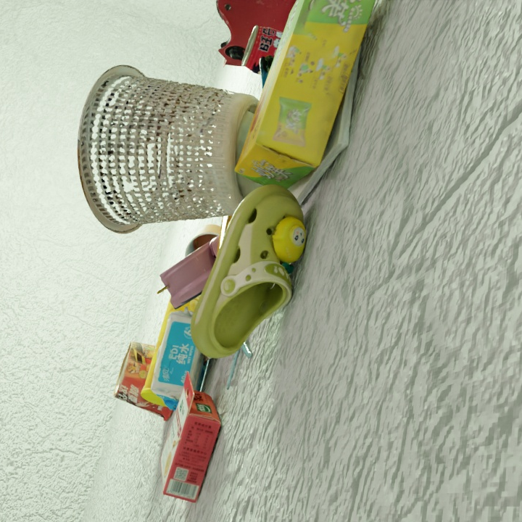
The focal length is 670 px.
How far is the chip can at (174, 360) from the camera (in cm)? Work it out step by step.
Edge pixels: (196, 298), (162, 407)
Physical size parallel to the image plane ~ 19.9 cm
Size in pixels = sqrt((196 - 162)**2 + (407 - 298)**2) = 114 px
Depth = focal length * physical size / size in pixels = 670 * 19.9 / 114 = 117.0 cm
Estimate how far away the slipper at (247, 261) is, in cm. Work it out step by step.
Edge pixels: (278, 186), (216, 359)
Physical size parallel to the image plane ~ 18.6 cm
Size in pixels = sqrt((278 - 216)**2 + (359 - 186)**2) = 184 px
Depth = focal length * physical size / size in pixels = 670 * 18.6 / 184 = 67.7 cm
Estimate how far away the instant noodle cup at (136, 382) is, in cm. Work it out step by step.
Edge pixels: (131, 342), (166, 420)
Physical size parallel to the image plane ~ 15.8 cm
Size in pixels = sqrt((166 - 131)**2 + (420 - 342)**2) = 85 px
Depth = focal length * physical size / size in pixels = 670 * 15.8 / 85 = 124.5 cm
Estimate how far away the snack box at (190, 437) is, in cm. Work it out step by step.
Edge pixels: (204, 393), (173, 497)
Physical size parallel to the image plane ~ 13.6 cm
Size in pixels = sqrt((204 - 173)**2 + (497 - 393)**2) = 109 px
Depth = focal length * physical size / size in pixels = 670 * 13.6 / 109 = 83.6 cm
